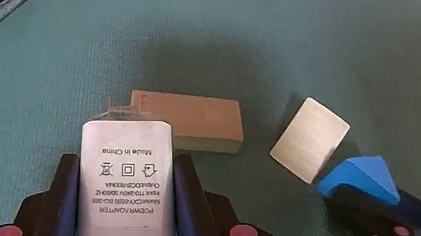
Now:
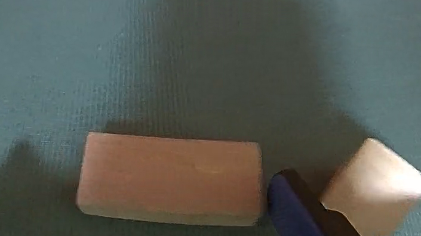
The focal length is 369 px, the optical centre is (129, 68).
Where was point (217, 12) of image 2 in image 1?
[209, 27]
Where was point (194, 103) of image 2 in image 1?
[196, 82]
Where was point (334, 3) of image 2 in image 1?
[291, 26]
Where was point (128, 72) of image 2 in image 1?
[151, 61]
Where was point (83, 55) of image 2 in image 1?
[118, 48]
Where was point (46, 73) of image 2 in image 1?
[93, 58]
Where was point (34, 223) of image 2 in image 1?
hidden
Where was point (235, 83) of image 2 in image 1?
[222, 72]
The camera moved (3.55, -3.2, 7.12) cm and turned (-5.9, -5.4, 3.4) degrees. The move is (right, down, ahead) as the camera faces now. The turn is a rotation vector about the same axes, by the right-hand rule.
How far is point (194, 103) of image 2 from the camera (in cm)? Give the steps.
Match in image 1: (196, 82)
Lens distortion: small
Without the rotation = (196, 82) rotated by (5.9, 5.4, -3.4) degrees = (232, 39)
Shift in y = 39 − 103 = -64 px
Pixels from centre = 39 − 68 = -29 px
Depth = (focal length × move down − pixels from centre × move ahead) / shift = (369 × (-3.2) − (-29) × 7.12) / (-64) = (-1180.8 − (-206.48)) / (-64) = -974.32 / (-64) = 15.2 cm
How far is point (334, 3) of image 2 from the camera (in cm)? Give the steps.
Match in image 1: (291, 26)
Lens distortion: too large to triangulate
Depth ≈ 18.6 cm
